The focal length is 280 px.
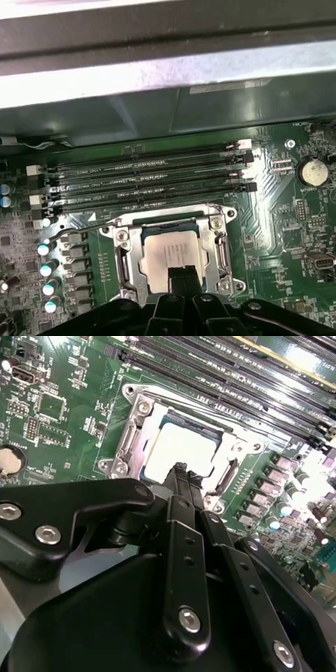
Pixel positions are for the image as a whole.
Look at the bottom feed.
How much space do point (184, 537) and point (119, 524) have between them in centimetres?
2.7

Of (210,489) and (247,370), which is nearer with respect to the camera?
(247,370)

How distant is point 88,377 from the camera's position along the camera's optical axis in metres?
0.173

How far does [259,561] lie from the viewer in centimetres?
11.0

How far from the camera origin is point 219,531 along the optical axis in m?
0.116

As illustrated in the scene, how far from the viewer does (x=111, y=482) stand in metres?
0.106

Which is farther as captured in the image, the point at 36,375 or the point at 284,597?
the point at 36,375

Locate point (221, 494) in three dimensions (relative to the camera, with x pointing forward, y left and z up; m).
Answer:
(0.210, -0.040, 0.008)

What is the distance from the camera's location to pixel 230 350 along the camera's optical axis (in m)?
0.163

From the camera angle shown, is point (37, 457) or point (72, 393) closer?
point (72, 393)

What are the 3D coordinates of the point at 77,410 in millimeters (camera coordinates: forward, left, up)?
(183, 60, 63)

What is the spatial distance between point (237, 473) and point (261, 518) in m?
0.049

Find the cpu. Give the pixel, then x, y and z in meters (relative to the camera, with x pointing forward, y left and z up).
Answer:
[179, 448], at (0.187, -0.007, 0.037)

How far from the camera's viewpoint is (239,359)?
0.165 meters

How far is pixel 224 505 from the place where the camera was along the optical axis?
220 mm

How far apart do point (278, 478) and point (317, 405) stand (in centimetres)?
5.3

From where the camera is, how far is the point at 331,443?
7.03 inches

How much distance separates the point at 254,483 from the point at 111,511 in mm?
143
